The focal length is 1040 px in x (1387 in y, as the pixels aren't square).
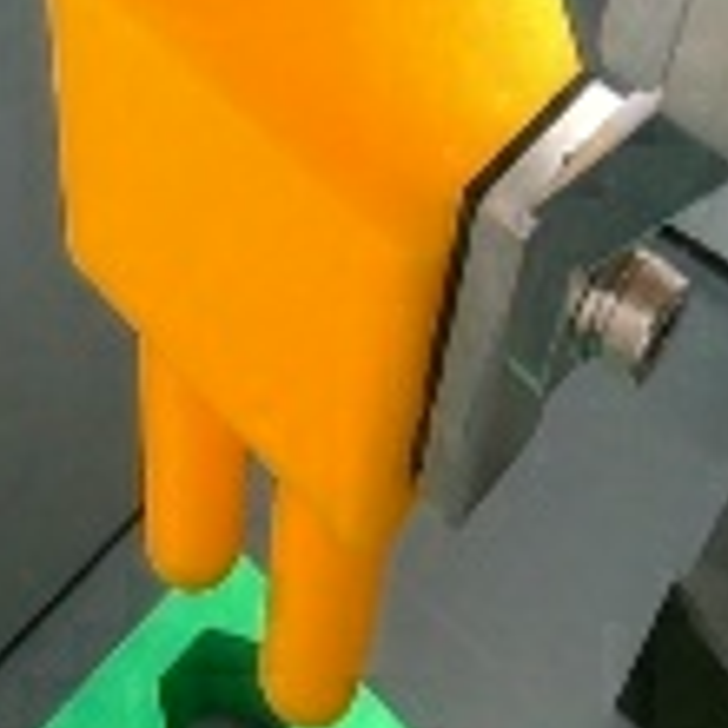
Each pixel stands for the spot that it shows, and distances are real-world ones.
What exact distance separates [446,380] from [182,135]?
3.9 cm

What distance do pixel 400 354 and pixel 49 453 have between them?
1.230 feet

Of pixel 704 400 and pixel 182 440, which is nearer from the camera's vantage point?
pixel 182 440

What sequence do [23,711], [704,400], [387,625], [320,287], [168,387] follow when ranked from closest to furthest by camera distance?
1. [320,287]
2. [168,387]
3. [23,711]
4. [387,625]
5. [704,400]

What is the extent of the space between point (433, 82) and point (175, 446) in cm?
7.6

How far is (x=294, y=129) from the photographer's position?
118mm

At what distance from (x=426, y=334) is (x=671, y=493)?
45.1cm

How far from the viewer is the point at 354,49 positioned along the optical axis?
127 mm

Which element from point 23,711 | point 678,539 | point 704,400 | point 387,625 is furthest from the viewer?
point 704,400

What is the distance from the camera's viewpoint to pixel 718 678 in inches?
16.75

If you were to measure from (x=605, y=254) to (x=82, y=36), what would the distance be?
70 mm

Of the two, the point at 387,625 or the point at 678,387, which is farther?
the point at 678,387

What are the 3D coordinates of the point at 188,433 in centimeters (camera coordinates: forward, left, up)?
(17.7, 3.0, -0.9)

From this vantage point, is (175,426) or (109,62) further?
(175,426)

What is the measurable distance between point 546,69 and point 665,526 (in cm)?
42.6

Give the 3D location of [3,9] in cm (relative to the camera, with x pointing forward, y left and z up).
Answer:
(45.3, 16.1, 11.9)

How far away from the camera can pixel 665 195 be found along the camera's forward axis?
10.6 centimetres

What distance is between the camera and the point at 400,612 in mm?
485

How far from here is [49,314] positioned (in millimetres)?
462

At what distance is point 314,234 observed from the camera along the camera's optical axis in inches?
4.61

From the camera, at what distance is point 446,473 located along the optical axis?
5.05 inches

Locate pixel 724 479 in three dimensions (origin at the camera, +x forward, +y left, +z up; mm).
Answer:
(549, -179, -45)

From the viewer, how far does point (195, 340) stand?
14.2 cm
